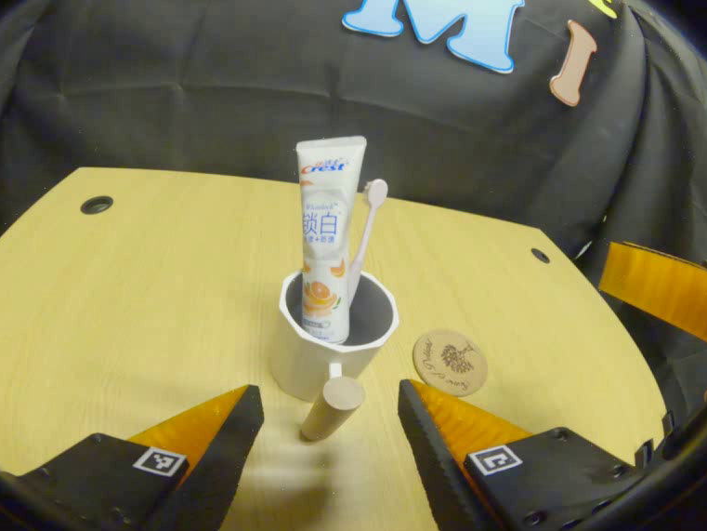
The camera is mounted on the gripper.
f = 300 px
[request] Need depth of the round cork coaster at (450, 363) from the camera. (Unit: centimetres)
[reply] 30.6
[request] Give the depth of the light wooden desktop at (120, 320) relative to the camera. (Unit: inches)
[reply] 8.9
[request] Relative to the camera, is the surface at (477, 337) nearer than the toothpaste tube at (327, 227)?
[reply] no
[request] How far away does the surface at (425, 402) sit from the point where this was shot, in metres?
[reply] 0.118
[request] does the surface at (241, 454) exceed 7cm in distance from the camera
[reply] yes
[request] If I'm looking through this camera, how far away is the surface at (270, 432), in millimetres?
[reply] 199
